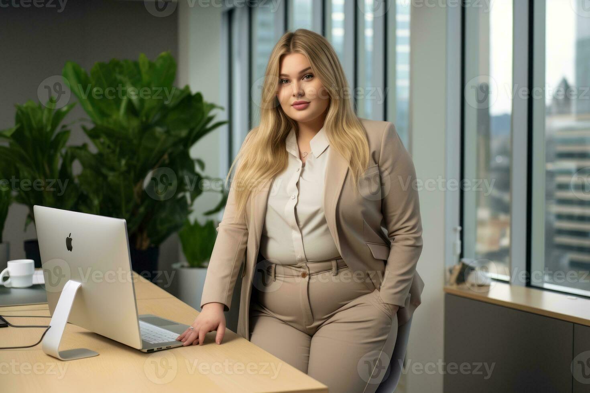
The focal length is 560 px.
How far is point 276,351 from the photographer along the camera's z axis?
1.82 metres

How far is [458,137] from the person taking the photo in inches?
129

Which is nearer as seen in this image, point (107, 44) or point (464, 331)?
point (464, 331)

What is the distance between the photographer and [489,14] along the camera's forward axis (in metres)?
3.10

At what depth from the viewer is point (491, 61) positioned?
310cm

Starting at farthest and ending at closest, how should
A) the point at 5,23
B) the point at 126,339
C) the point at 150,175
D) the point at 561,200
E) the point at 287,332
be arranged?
1. the point at 5,23
2. the point at 150,175
3. the point at 561,200
4. the point at 287,332
5. the point at 126,339

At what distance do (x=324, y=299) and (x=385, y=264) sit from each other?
281mm

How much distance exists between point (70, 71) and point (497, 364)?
3.63 metres

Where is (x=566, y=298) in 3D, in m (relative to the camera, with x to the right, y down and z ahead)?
(1.24, 0.46, 2.57)

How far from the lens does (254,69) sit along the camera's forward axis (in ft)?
19.7

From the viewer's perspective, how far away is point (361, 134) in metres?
1.91

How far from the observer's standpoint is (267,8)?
566cm

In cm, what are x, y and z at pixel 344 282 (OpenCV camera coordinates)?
(16, 28, 183)

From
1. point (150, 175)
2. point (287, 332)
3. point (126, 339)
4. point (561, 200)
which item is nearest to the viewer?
point (126, 339)

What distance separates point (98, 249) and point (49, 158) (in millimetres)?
3086

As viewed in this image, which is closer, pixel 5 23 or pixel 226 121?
pixel 226 121

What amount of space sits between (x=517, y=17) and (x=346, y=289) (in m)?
1.93

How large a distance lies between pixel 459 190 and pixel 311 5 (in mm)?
2379

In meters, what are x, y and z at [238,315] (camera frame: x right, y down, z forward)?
(-0.22, 0.46, 2.17)

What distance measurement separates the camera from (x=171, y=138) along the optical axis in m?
4.32

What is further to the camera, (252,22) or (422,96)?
(252,22)

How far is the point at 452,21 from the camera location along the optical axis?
3199 mm

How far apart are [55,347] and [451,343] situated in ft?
6.64
